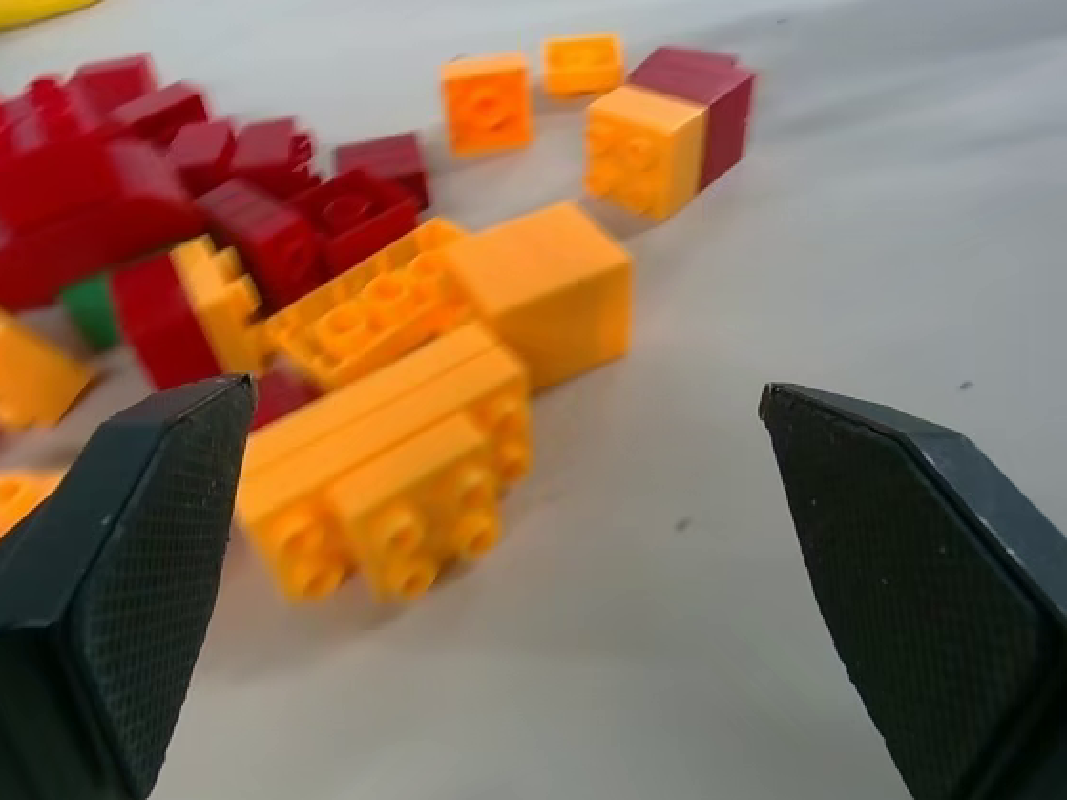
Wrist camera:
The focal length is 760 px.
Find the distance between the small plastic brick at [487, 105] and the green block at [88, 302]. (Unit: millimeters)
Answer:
about 150 millimeters
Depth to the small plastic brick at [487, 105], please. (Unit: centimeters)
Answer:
about 27.2 centimeters
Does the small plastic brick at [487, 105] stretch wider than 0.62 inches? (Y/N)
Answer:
Y
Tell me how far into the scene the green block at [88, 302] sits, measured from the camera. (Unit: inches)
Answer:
about 8.5 inches
